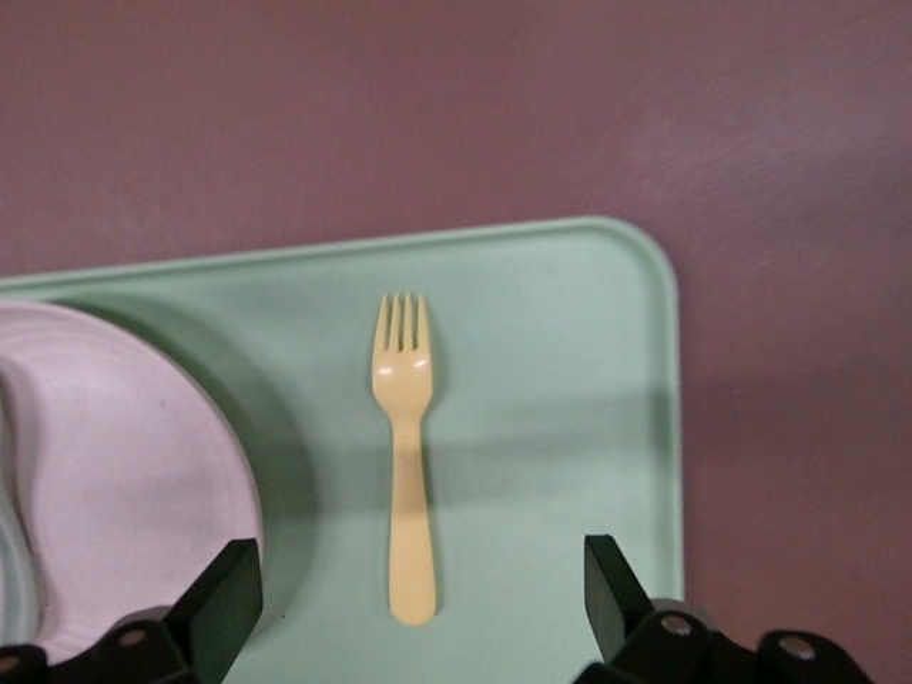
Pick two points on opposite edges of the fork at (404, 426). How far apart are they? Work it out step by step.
True span ~ 15.4 cm
Endpoints: (398, 294), (414, 624)
Span in the image = sqrt((414 - 398)**2 + (624 - 294)**2) = 330 px
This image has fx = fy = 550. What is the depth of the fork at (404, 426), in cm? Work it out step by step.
Depth = focal length * true span / span in the image = 550 * 15.4 / 330 = 25.7 cm
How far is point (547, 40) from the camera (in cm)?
21.1
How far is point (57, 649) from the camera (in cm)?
27.6
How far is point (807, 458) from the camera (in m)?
0.234
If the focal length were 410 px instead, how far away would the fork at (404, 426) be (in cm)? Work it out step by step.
Depth = focal length * true span / span in the image = 410 * 15.4 / 330 = 19.1 cm
